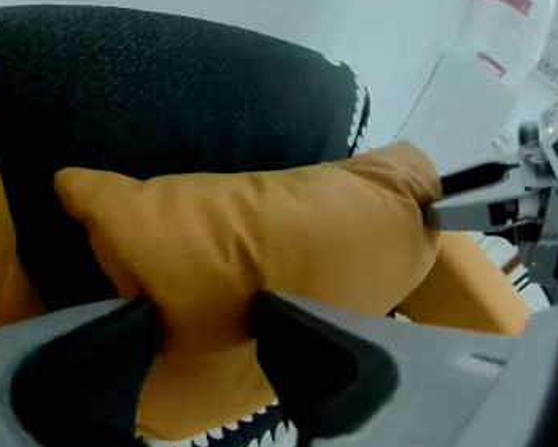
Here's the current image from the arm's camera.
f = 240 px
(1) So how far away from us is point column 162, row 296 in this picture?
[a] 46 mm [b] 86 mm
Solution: b
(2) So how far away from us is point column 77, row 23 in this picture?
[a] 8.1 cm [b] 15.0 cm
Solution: a
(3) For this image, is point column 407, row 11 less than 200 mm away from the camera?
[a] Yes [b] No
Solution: b
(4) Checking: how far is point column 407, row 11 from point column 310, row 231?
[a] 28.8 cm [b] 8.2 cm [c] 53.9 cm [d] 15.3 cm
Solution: c
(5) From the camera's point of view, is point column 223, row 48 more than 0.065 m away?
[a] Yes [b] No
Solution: a
